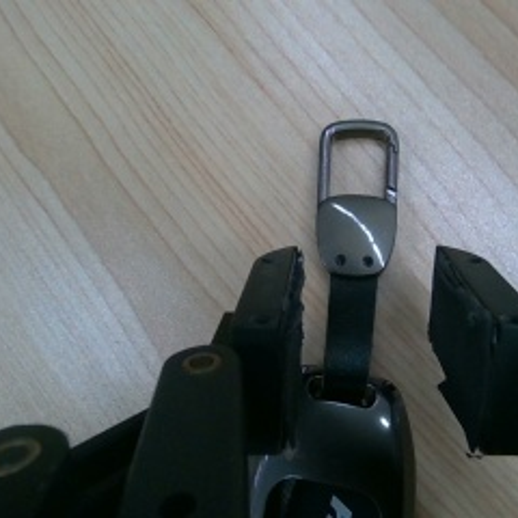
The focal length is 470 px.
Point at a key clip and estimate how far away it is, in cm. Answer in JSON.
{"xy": [355, 216], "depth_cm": 11.9}
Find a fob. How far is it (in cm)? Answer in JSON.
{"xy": [339, 475], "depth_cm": 8.8}
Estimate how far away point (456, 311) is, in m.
0.085
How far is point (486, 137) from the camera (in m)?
0.128
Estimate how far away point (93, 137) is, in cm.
13.8
